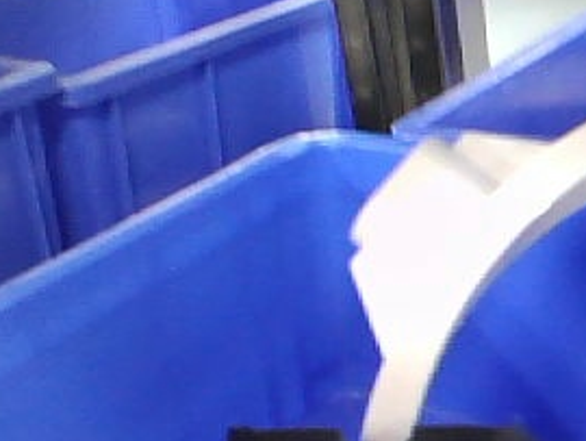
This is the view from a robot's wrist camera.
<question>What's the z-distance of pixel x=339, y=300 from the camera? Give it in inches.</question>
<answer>Close to 23.2 in.</answer>
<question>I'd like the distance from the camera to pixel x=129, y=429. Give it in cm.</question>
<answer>I'd estimate 49.9 cm.</answer>
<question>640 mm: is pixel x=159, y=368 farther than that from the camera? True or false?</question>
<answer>false</answer>
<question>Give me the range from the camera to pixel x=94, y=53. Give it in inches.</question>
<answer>Roughly 44.6 in.</answer>
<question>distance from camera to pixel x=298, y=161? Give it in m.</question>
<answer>The depth is 0.565 m.</answer>
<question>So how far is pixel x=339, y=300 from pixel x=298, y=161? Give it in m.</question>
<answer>0.083 m or so.</answer>
